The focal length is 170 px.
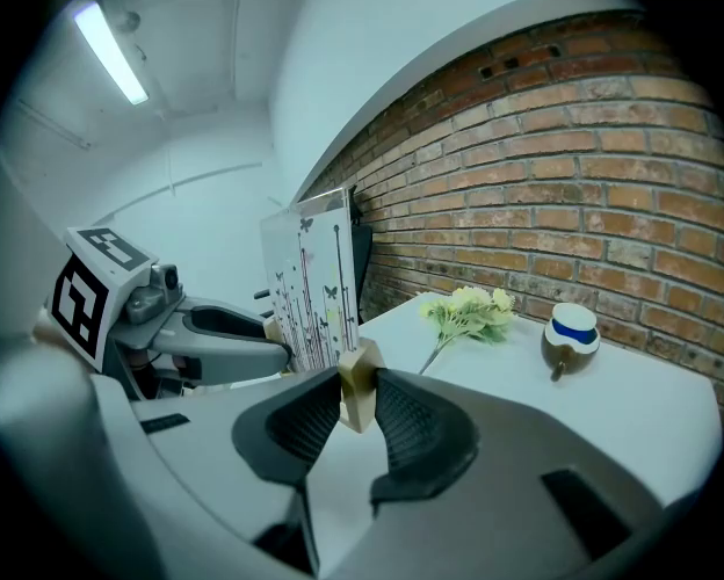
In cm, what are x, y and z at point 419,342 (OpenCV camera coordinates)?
(11.8, 10.9, 34.4)

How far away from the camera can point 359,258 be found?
79.7 cm

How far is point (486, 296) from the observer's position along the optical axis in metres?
0.305

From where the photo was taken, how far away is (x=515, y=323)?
31.1 centimetres

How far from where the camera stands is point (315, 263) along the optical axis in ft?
0.322

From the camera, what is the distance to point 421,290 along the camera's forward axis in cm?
74.5

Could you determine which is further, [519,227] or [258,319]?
[519,227]

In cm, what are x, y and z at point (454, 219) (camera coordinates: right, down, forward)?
(29.8, -22.6, 50.4)

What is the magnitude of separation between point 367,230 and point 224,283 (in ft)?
7.349

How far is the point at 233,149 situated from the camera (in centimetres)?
162.2

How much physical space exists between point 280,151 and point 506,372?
2.555 m

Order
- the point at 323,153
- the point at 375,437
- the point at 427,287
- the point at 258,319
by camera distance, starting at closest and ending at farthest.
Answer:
1. the point at 258,319
2. the point at 375,437
3. the point at 427,287
4. the point at 323,153

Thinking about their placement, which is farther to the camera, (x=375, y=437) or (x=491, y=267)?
(x=491, y=267)

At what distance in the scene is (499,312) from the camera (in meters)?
0.256

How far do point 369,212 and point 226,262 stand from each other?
2.112m

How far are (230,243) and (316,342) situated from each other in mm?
2563

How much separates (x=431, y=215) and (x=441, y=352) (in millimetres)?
481

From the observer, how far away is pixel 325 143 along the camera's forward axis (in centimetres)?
74.4

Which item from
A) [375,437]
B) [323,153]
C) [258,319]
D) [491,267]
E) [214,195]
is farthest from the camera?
[214,195]

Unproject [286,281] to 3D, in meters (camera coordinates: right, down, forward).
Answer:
(-0.051, -0.006, 0.113)

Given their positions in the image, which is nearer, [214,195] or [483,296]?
[483,296]

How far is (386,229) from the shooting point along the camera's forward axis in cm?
81.1

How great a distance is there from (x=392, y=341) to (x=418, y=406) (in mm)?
309
